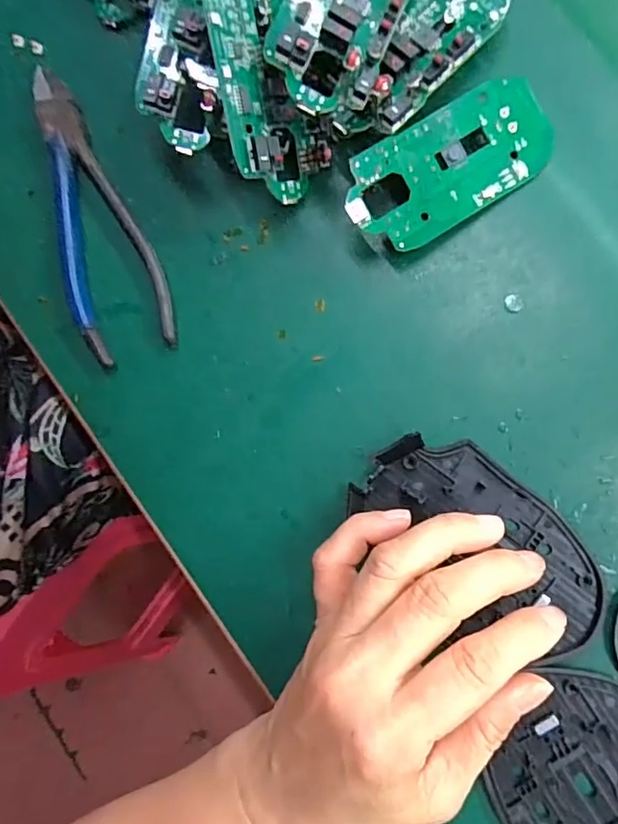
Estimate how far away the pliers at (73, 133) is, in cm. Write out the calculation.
Edge pixels: (34, 70), (176, 342)
Physical span across the view ≈ 14.9 cm
Apparent span = sqrt((176 - 34)^2 + (342 - 70)^2) = 307 px
Focal length ≈ 540 px
Depth = focal length * physical span / apparent span = 540 * 14.9 / 307 = 26.2 cm
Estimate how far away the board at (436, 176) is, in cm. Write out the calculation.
Edge pixels: (350, 221), (543, 112)
Physical span across the view ≈ 9.8 cm
Apparent span = sqrt((543 - 350)^2 + (221 - 112)^2) = 222 px
Depth = focal length * physical span / apparent span = 540 * 9.8 / 222 = 23.8 cm
